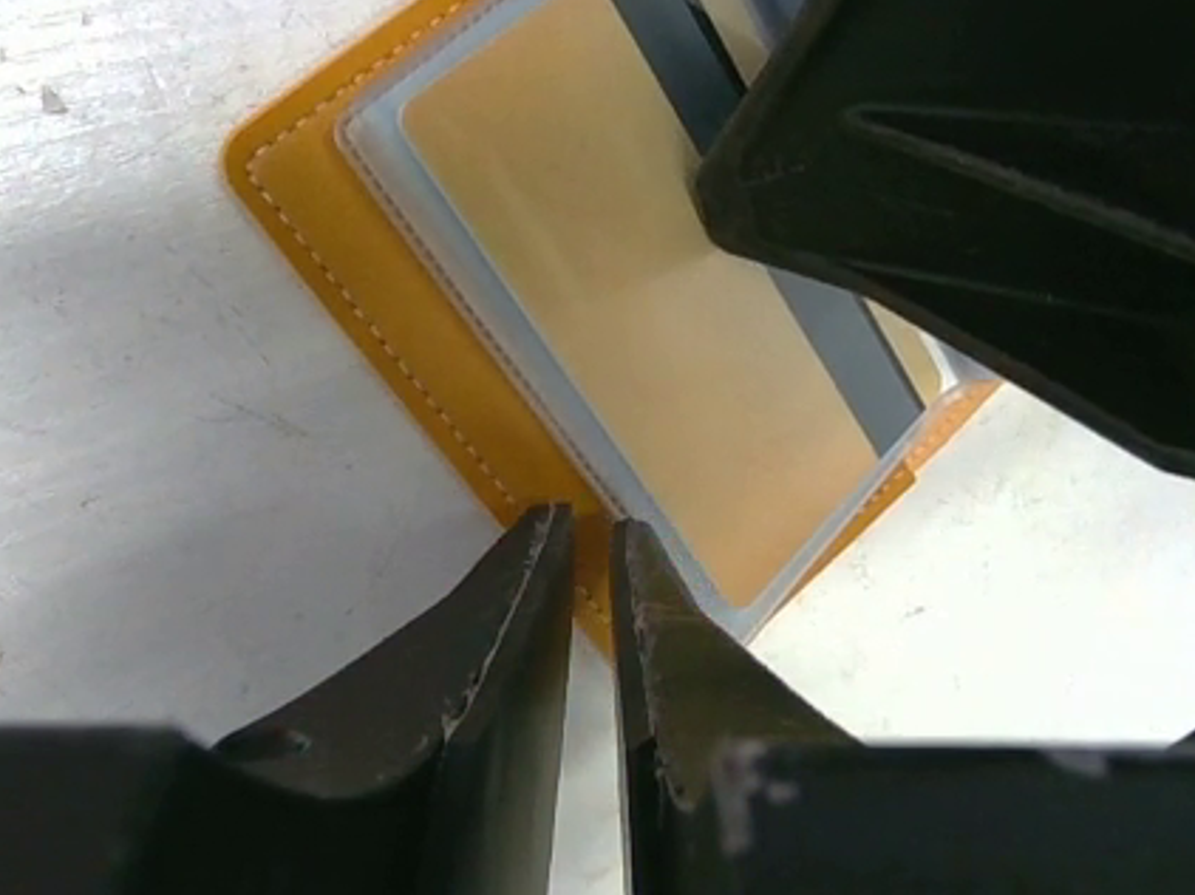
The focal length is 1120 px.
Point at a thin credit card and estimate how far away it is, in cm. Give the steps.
Location: (754, 389)
Edge pixels: (538, 3), (866, 479)
Size in pixels = √((866 - 538)² + (479 - 3)²) = 578 px
Real size ≈ 8.5 cm
Depth = focal length × real size / size in pixels = 1120 × 8.5 / 578 = 16.5 cm
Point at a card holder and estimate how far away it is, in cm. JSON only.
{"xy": [471, 182], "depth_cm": 13.7}
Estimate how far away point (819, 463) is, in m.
0.169
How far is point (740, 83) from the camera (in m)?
0.154
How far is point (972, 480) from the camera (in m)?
0.195
